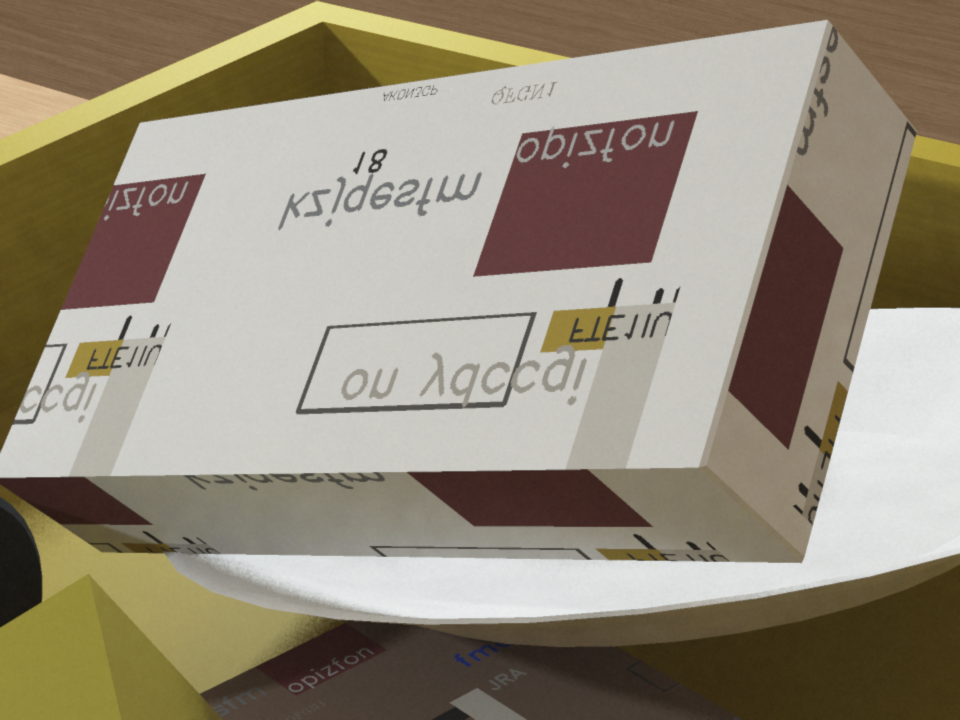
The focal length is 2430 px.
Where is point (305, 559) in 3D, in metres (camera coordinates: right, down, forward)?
(-0.039, 0.044, 0.538)

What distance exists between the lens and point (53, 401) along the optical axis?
511mm

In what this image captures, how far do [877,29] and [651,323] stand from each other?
2.568 m

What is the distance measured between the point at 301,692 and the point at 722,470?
0.144 meters

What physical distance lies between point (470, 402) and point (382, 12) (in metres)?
2.629

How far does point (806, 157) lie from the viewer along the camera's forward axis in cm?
42.4

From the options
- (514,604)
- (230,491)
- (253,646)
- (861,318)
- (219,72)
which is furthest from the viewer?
(219,72)

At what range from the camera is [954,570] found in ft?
1.975

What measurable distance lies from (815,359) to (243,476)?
11.3 cm

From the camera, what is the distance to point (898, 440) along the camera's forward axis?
0.580m

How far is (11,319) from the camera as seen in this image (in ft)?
2.243

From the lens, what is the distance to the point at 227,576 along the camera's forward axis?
502mm

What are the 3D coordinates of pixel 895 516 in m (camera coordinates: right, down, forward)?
(0.089, 0.034, 0.522)

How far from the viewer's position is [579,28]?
295.2 cm

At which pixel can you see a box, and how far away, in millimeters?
[479, 314], 447 millimeters

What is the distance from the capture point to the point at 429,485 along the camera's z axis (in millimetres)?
439

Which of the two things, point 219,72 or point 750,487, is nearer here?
point 750,487

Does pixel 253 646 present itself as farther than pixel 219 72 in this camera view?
No
